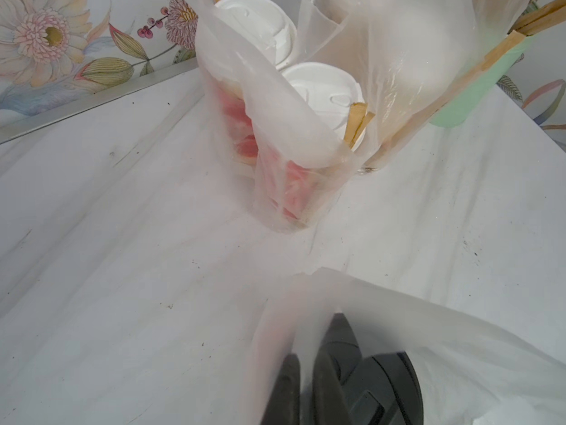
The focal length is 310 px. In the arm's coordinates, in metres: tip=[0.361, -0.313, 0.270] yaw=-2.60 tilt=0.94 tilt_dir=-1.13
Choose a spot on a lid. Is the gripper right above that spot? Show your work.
Lid: pixel (253, 14)
Spot straight below the gripper: (272, 365)
Gap right in the picture ≈ -0.037 m
Gap up in the picture ≈ 0.250 m
Picture right, in the arm's axes = (cos(yaw), sin(yaw)) = (cos(-2.60), sin(-2.60)) = (-0.857, -0.516)
Picture up, in the arm's axes = (-sin(yaw), cos(yaw)) = (0.516, -0.857)
Move = gap right × picture right + gap up × picture up = -0.037 × (-0.857, -0.516) + 0.250 × (0.516, -0.857) = (0.161, -0.195) m
New position = tip + move = (0.361, -0.313) + (0.161, -0.195) = (0.522, -0.508) m
Distance to move = √(0.161² + (-0.195)²) = 0.253 m
Lined up (within 0.02 m)? 0.253 ≥ 0.02, so no
